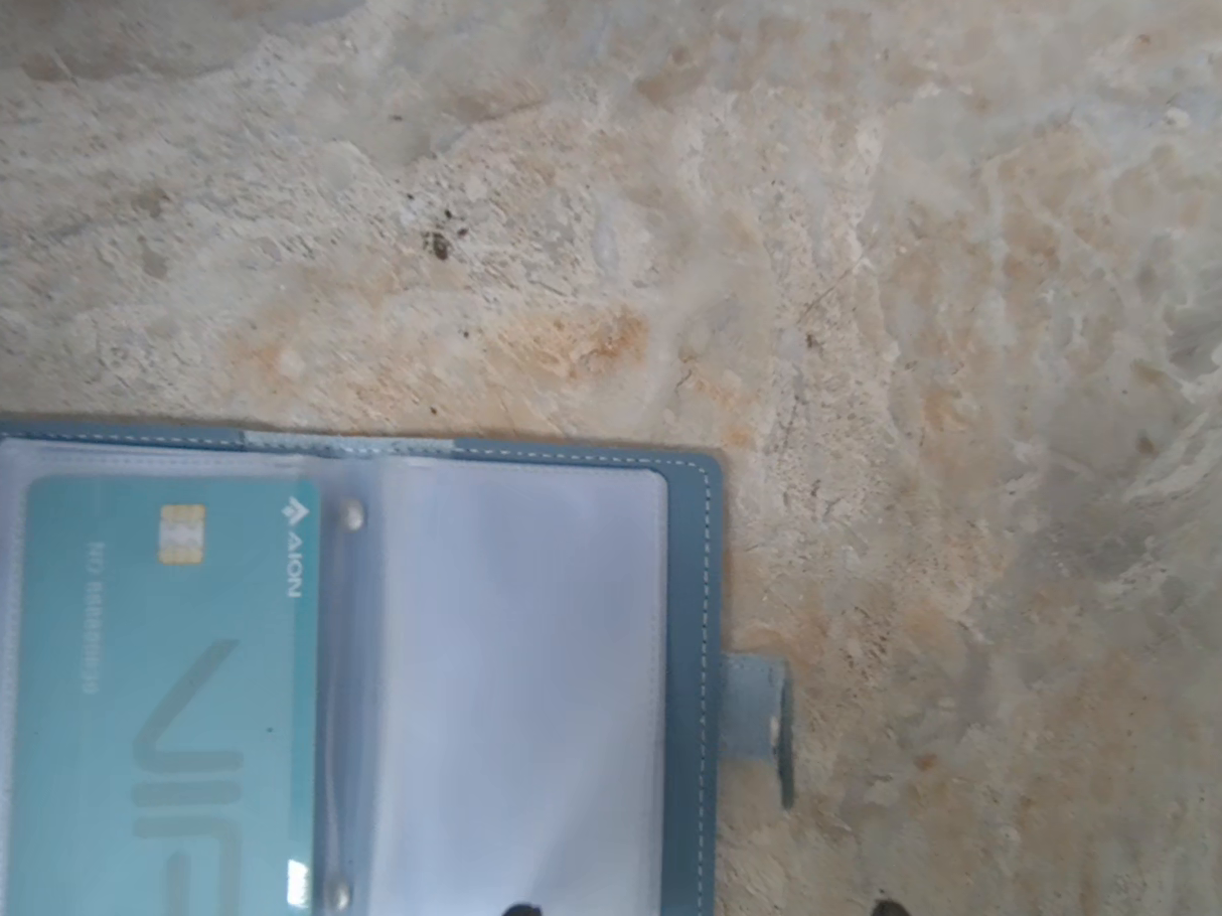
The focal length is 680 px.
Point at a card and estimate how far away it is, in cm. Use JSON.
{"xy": [166, 653], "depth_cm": 13.2}
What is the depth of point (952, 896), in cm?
15.9
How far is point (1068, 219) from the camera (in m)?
0.175
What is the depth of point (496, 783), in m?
0.140
